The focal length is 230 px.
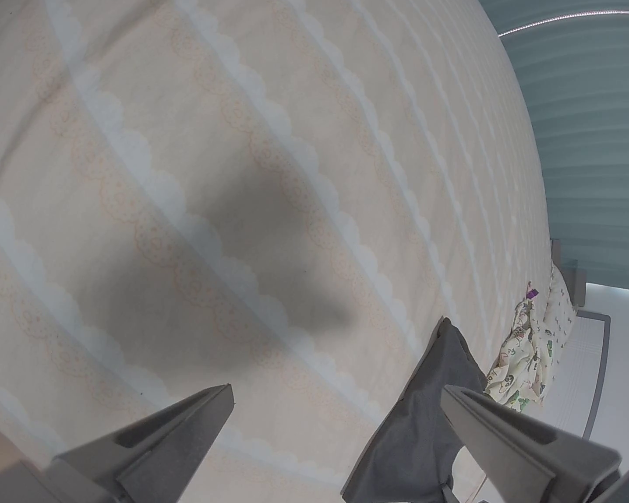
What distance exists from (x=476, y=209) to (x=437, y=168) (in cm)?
11.2

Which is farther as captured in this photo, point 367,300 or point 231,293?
point 367,300

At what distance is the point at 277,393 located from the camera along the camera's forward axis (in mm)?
128

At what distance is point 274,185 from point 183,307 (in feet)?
0.265

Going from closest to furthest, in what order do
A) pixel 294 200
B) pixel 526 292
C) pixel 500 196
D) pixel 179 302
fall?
pixel 179 302, pixel 294 200, pixel 500 196, pixel 526 292

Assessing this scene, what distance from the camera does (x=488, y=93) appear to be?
1.052 ft

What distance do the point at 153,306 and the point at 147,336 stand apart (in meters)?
0.015

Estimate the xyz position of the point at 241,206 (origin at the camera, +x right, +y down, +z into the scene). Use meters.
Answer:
(-0.039, -0.024, 0.119)

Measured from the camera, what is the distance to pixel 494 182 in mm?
307

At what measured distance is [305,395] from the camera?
13.9 centimetres

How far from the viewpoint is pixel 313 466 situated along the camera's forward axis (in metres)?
0.140

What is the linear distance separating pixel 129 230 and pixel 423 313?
9.33 inches

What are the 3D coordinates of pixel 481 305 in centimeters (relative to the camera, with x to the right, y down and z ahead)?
(25.6, 7.8, 28.8)

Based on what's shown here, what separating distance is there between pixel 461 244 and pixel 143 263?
29.5 centimetres

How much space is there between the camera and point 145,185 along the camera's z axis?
0.095m

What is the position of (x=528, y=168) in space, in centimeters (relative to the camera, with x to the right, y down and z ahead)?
(63.1, -27.8, 49.9)

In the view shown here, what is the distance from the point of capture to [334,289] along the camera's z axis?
150 mm

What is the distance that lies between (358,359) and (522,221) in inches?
22.33

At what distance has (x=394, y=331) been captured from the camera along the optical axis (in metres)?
0.183

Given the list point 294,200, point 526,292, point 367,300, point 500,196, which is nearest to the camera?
point 294,200

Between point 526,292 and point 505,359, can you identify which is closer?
point 505,359

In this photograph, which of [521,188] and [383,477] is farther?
[521,188]

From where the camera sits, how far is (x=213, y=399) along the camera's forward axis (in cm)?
7.2
